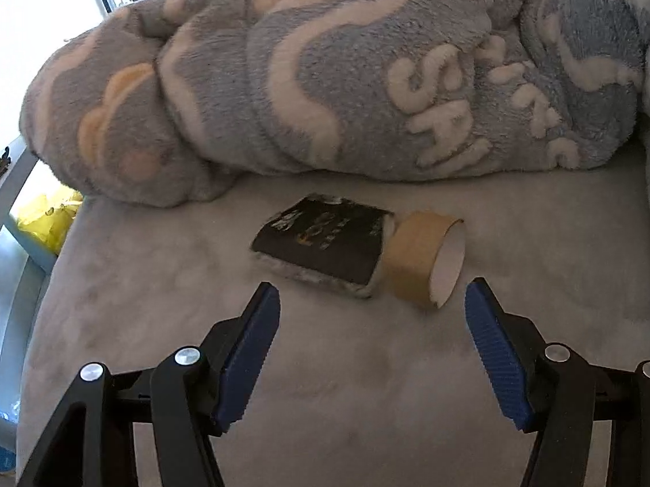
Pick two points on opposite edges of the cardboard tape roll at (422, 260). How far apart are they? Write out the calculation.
Real size ~ 4.0 cm
Opposite edges: (411, 301), (435, 213)
Size in the image = sqrt((435 - 411)**2 + (301 - 213)**2) = 91 px
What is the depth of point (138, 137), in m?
0.196
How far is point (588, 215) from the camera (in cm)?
19.1
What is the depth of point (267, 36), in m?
0.199
